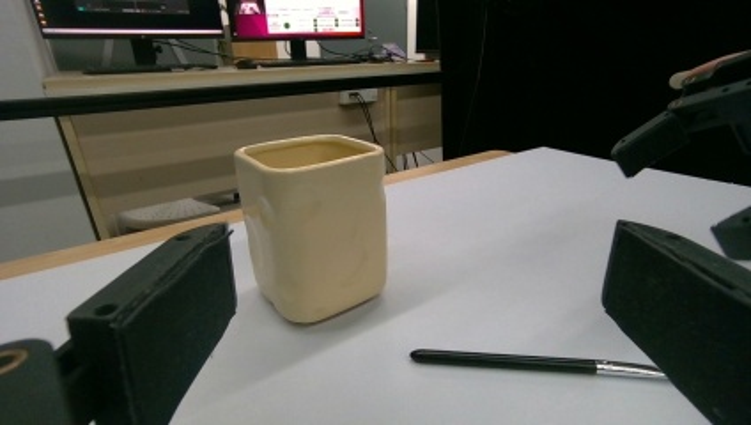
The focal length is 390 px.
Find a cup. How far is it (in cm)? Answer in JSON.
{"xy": [309, 177], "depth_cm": 21.7}
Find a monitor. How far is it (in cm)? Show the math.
Pixel: (296, 22)
Endpoints: (231, 30), (363, 30)
Size in pixels = 363 − 231 = 132 px
Actual size ≈ 61.0 cm
Distance from the camera = focal length × actual size / size in pixels = 390 × 61.0 / 132 = 180.2 cm
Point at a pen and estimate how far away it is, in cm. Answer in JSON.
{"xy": [587, 367], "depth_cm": 21.3}
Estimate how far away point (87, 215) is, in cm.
121.6
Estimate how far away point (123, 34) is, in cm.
145.6
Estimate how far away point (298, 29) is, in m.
1.75
